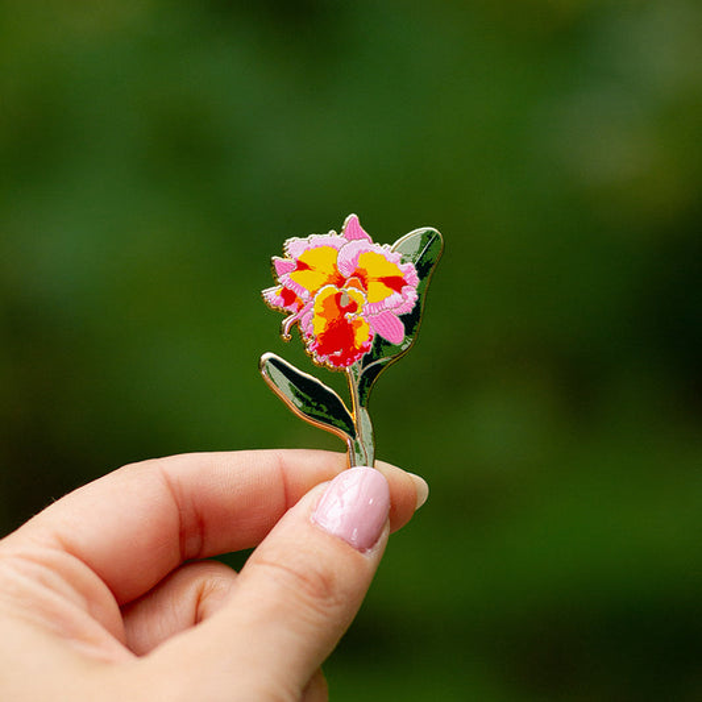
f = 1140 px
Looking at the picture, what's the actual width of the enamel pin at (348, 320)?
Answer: around 3.6 centimetres
